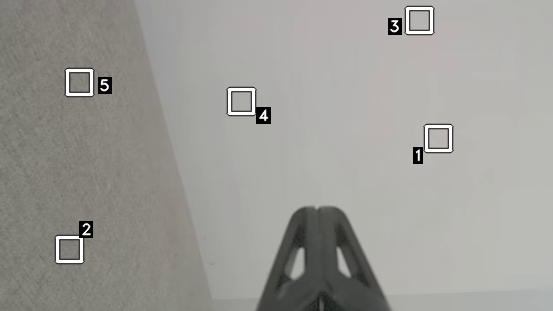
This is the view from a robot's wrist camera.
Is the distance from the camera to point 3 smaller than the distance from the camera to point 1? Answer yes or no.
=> Yes
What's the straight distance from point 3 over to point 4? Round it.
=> Approx. 26 cm
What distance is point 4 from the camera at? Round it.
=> Approx. 63 cm
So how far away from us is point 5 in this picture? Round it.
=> Approx. 28 cm
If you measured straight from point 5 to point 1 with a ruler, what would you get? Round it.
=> Approx. 48 cm
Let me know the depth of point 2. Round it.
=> Approx. 26 cm
